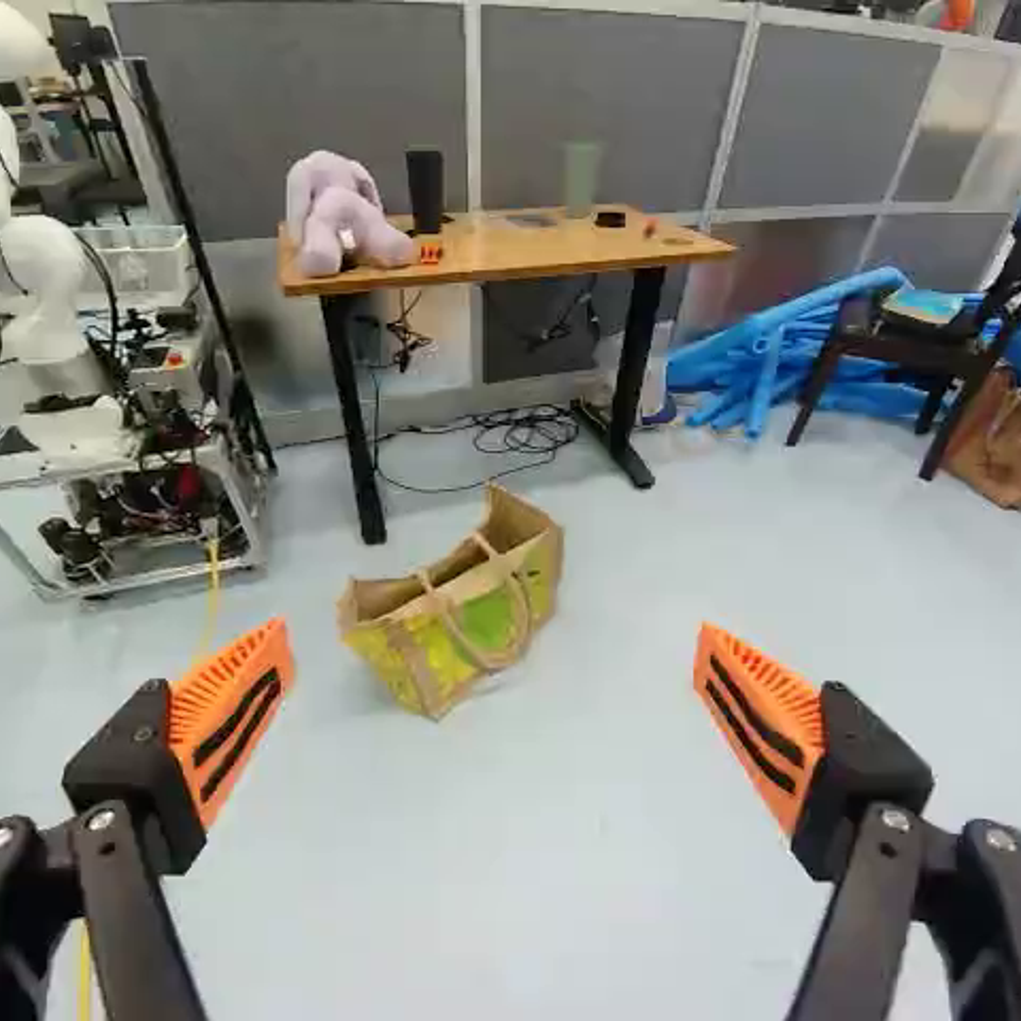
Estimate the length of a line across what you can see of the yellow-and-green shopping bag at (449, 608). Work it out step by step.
Physical span ≈ 46.6 cm
Edge pixels: (371, 666), (560, 528)
Span in the image = √((560 − 371)² + (666 − 528)²) = 234 px
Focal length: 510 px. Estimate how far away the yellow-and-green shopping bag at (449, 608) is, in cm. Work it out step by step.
Depth = focal length × physical span ÷ span in the image = 510 × 46.6 ÷ 234 = 101.6 cm
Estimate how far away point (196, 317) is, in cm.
121.9
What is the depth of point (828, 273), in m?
2.121
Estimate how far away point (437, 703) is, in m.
1.028
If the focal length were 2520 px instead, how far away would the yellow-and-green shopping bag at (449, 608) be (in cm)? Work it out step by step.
Depth = focal length × physical span ÷ span in the image = 2520 × 46.6 ÷ 234 = 501.8 cm
